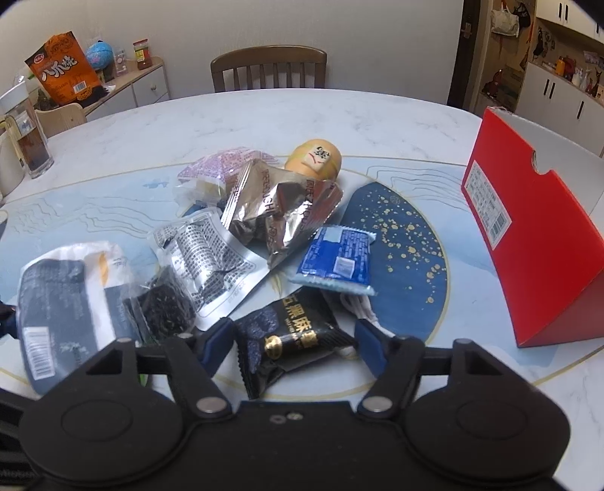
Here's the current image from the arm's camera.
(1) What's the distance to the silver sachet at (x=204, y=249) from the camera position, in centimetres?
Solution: 20.3 cm
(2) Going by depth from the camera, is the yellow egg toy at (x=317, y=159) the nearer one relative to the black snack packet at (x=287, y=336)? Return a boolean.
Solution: false
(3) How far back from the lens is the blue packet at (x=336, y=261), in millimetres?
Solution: 184 mm
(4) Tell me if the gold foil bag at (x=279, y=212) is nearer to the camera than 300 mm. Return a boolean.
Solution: true
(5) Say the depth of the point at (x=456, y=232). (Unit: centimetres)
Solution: 24.3 cm
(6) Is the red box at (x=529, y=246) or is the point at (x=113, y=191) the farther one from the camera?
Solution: the point at (x=113, y=191)
